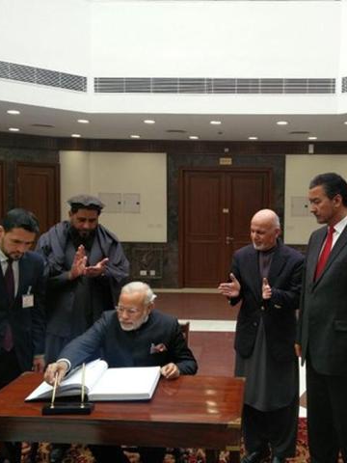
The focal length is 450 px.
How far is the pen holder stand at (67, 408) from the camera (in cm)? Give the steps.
Opposite edges: (42, 408), (93, 407)
Actual size ≈ 19.3 cm
Size in pixels = √((93 - 42)² + (408 - 407)²) = 51 px
Depth = focal length × actual size / size in pixels = 450 × 19.3 / 51 = 170.3 cm
